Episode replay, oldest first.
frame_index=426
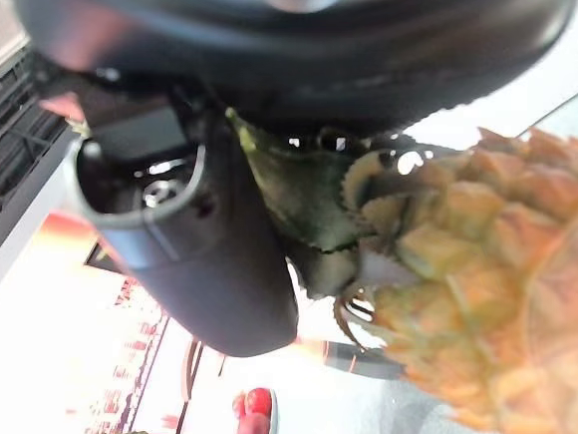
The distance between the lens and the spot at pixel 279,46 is 0.046 m.
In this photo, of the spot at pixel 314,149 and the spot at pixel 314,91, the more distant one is the spot at pixel 314,149.
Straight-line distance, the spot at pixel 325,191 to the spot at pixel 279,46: 0.043 m.
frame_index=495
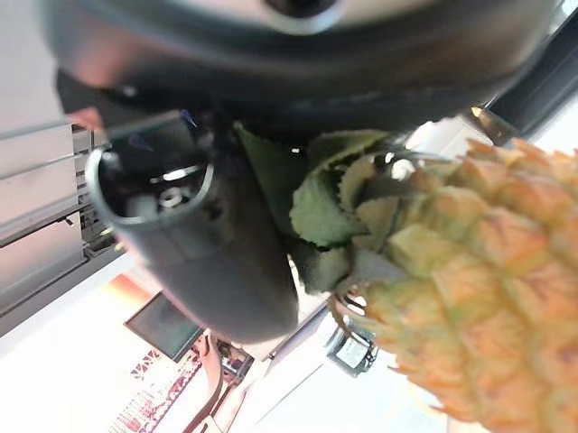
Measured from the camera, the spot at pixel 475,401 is 0.064 m away.
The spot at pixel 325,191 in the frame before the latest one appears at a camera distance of 0.082 m.
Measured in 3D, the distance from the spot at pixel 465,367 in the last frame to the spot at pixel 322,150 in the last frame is 0.062 m.
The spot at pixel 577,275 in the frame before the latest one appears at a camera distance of 0.062 m.
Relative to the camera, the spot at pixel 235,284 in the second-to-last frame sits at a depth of 0.067 m.
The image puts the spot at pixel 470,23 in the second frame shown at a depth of 0.044 m.
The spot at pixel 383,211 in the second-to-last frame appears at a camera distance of 0.082 m.
